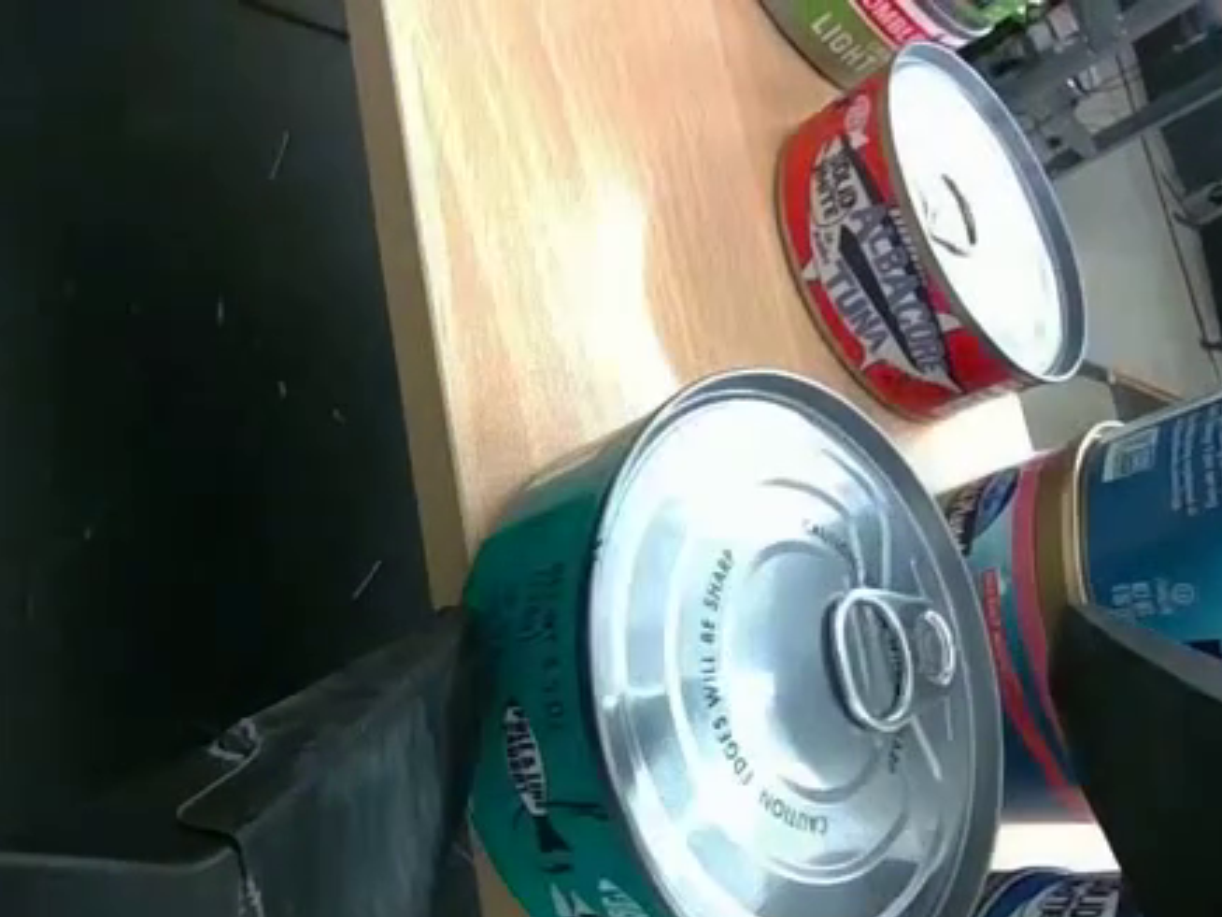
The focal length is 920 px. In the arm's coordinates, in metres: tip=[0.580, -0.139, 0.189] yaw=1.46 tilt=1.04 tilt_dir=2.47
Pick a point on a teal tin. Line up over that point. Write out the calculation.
Teal tin: pixel (738, 699)
Going straight down, the gripper lands at: (742, 667)
Offset right in the image ≈ -0.001 m
Offset up in the image ≈ -0.004 m
Image right, in the arm's axes = (cos(yaw), sin(yaw)) = (cos(1.46), sin(1.46)) = (0.111, 0.994)
Image up, in the arm's axes = (-sin(yaw), cos(yaw)) = (-0.994, 0.111)
Move = offset right × image right + offset up × image up = -0.001 × (0.111, 0.994) + (-0.004) × (-0.994, 0.111) = (0.004, -0.001) m
Goal = tip + move = (0.580, -0.139) + (0.004, -0.001) = (0.584, -0.140) m
Length of the move = √(0.004² + (-0.001)²) = 0.004 m
Lined up before the move (within 0.02 m)? 0.004 < 0.02, so yes
